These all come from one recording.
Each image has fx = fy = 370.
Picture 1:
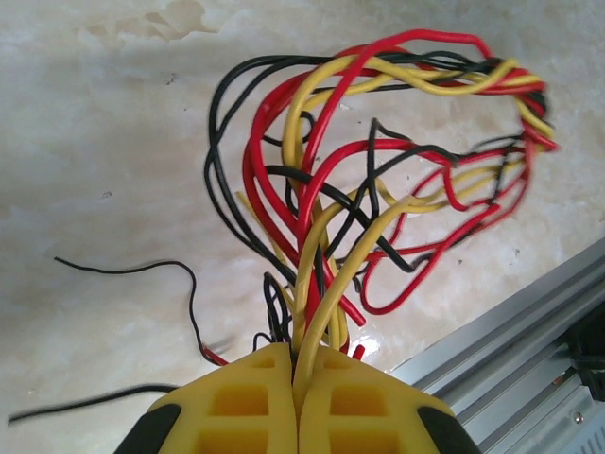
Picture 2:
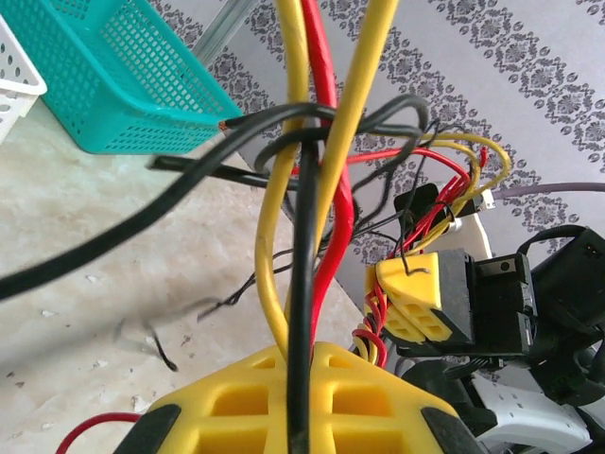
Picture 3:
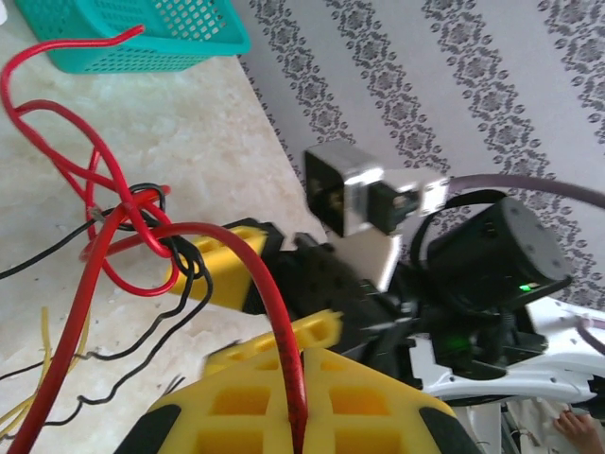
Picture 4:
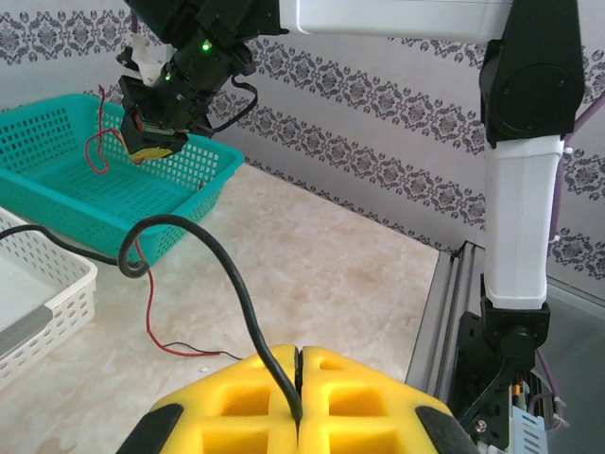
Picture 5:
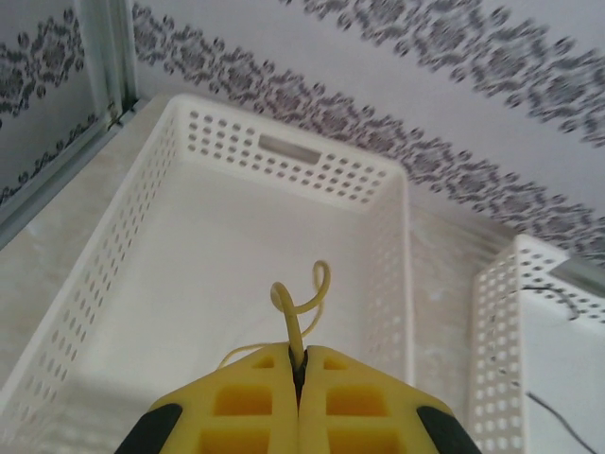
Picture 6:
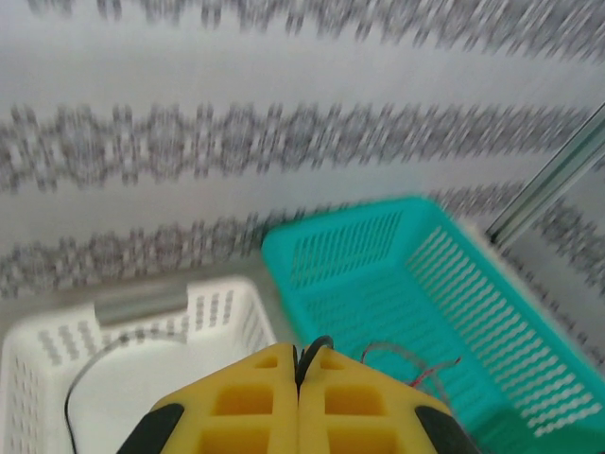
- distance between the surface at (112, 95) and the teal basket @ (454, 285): 43 cm.
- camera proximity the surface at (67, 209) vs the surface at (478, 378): The surface at (67, 209).
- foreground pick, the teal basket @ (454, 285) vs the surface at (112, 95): The surface at (112, 95).
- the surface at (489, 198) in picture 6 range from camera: 59 cm.
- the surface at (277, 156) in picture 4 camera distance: 86 cm.
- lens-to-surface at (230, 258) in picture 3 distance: 22 cm.
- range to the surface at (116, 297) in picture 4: 47 cm.
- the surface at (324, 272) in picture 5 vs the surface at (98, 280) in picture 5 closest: The surface at (98, 280) in picture 5.
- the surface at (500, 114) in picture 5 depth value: 37 cm.
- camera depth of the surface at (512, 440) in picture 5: 28 cm.
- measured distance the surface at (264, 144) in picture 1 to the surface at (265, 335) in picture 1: 13 cm.
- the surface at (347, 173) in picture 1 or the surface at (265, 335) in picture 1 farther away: The surface at (347, 173) in picture 1.
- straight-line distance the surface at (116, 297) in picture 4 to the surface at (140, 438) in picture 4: 47 cm.
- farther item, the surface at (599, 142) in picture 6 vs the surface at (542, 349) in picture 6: The surface at (599, 142) in picture 6.
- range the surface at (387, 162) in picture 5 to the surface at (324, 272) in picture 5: 13 cm.
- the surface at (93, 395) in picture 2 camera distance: 26 cm.
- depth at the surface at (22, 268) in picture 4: 47 cm.
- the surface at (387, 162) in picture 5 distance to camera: 39 cm.
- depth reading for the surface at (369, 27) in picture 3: 64 cm.
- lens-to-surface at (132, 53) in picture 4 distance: 43 cm.
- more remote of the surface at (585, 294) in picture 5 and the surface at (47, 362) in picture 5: The surface at (585, 294) in picture 5.
